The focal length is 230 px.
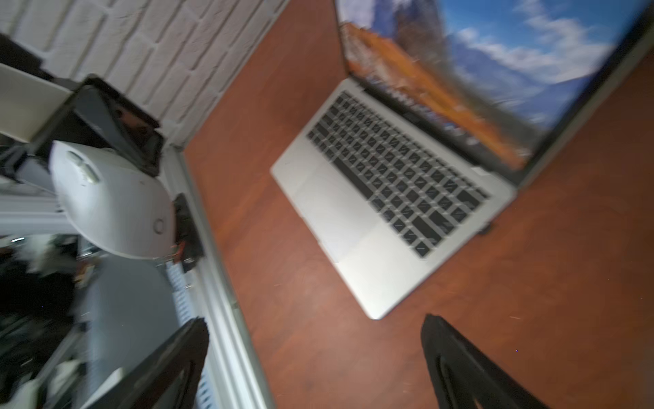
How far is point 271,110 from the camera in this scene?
1.635 ft

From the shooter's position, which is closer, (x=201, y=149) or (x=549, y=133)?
(x=549, y=133)

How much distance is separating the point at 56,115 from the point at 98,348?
0.741m

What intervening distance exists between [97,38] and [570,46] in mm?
742

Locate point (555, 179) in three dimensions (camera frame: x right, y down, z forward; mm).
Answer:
(250, -21, 238)

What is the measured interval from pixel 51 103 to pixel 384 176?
13.93 inches

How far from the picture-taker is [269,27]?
1.954 feet

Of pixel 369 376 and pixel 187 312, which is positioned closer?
pixel 369 376

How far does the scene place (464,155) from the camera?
0.281 m

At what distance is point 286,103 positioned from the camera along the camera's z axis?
0.478m

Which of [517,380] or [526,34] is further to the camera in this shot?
[517,380]

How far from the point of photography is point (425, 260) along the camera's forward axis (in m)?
0.278

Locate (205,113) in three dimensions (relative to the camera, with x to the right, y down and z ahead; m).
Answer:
(-0.334, -0.246, 0.695)

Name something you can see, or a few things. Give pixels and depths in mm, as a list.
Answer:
- light-grey mouse [113,205]: 170 mm
- wireless mouse receiver [486,228]: 258 mm

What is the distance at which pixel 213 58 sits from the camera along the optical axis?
2.011 feet

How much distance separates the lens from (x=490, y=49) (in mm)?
178

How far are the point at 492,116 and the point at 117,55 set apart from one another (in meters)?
0.723

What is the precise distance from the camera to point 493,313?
0.787 ft
